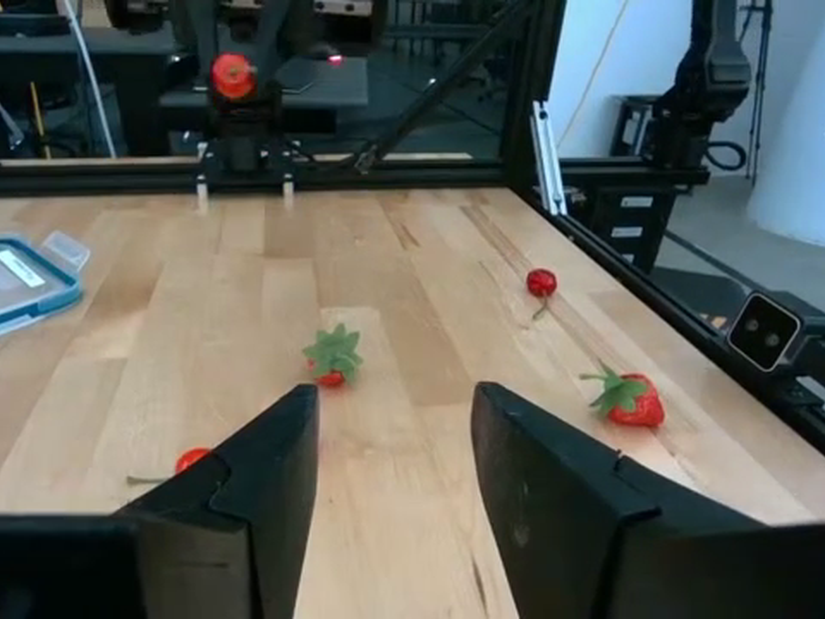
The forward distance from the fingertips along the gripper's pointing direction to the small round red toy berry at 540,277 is 37.1cm.
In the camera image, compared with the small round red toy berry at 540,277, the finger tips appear lower.
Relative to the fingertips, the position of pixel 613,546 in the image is lower.
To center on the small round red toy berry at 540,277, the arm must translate right.
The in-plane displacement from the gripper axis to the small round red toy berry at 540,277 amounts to 15.8cm to the right and 7.9cm down.
